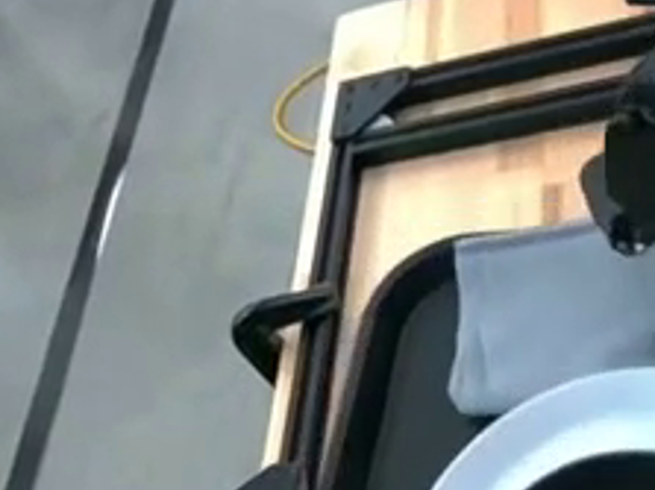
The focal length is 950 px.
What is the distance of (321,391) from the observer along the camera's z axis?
62.5 cm

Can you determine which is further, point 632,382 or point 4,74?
point 4,74

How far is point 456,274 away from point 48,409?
156.7 cm

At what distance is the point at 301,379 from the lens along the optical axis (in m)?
0.635

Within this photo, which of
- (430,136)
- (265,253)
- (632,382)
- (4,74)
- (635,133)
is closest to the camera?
(635,133)

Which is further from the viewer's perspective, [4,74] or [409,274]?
[4,74]

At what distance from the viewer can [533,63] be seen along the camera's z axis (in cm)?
70.0

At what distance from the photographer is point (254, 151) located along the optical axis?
216.4 cm

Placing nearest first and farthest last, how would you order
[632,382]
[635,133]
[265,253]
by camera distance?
1. [635,133]
2. [632,382]
3. [265,253]

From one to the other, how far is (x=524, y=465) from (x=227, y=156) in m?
1.727

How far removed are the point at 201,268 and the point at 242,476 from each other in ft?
1.691

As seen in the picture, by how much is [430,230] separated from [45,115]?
2.150 meters

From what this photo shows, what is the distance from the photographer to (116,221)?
225.0cm

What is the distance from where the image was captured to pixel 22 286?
89.61 inches

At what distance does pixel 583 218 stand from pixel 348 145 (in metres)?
0.214

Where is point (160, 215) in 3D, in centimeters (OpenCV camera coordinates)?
(-37.1, -6.1, 218.6)

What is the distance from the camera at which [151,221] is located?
2194 mm

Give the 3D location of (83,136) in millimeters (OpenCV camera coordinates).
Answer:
(-612, -269, 2501)

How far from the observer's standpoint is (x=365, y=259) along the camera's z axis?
678mm

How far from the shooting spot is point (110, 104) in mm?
2522

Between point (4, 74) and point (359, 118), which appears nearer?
point (359, 118)

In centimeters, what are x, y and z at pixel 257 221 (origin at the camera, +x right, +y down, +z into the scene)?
(-14.5, -4.6, 203.6)

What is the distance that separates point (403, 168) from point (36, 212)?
1.859m
